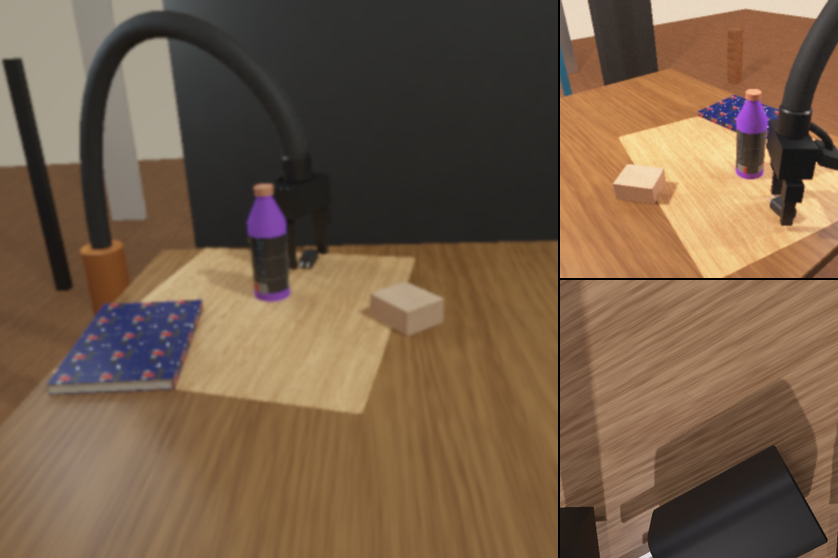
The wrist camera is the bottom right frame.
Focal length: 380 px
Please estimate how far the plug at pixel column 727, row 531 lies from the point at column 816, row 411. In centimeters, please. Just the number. 4.6
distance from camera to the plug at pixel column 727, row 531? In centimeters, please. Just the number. 9.8
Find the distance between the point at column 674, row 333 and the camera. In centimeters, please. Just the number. 10.8
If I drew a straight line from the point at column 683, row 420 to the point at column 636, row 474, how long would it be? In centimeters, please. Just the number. 2.3
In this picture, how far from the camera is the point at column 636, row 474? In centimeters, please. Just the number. 12.0
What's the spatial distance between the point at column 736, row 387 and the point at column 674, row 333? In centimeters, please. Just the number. 2.4
